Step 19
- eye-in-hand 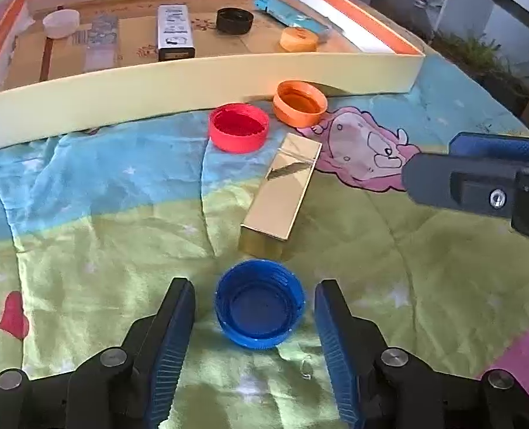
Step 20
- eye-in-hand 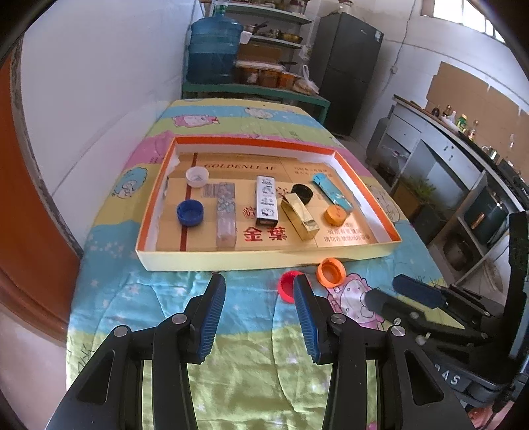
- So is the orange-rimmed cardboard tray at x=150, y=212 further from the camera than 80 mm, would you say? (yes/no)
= Yes
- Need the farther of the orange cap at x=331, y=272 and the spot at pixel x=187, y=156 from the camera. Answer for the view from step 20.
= spot at pixel x=187, y=156
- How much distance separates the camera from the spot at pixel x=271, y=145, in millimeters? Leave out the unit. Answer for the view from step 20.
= 339
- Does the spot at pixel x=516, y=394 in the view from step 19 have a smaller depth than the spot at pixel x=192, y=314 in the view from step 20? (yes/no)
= Yes
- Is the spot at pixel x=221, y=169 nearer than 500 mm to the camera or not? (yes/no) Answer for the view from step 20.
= Yes
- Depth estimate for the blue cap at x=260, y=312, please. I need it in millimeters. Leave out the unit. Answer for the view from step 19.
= 125
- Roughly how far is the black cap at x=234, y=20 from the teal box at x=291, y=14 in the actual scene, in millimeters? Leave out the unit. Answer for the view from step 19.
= 56
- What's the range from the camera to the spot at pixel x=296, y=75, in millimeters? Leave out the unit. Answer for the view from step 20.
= 952
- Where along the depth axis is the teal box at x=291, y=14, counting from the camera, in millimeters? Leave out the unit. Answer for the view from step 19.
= 283
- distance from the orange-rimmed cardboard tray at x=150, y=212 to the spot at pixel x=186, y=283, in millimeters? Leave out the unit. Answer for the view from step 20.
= 84
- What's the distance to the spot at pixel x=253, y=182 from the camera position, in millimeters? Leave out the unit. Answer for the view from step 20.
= 280
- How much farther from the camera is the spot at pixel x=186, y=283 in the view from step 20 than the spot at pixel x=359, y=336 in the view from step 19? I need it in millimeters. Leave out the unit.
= 86
